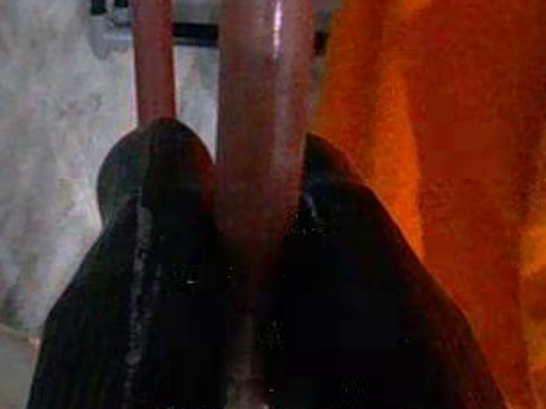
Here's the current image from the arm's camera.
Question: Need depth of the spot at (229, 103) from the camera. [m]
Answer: 0.065 meters

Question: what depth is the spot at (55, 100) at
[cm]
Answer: 79.2 centimeters

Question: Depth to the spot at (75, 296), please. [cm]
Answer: 6.2 centimeters

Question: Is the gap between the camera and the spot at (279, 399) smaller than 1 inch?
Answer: nope

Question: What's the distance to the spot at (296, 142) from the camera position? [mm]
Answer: 68 millimeters

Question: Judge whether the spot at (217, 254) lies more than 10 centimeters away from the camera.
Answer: nope

